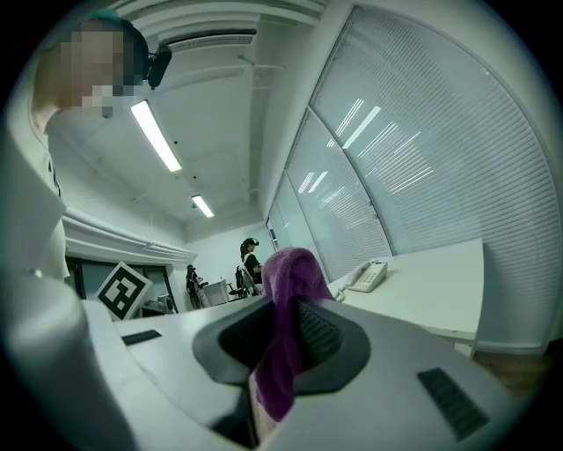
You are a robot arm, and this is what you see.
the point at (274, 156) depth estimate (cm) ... 233
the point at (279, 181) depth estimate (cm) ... 249
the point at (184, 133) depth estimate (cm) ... 172
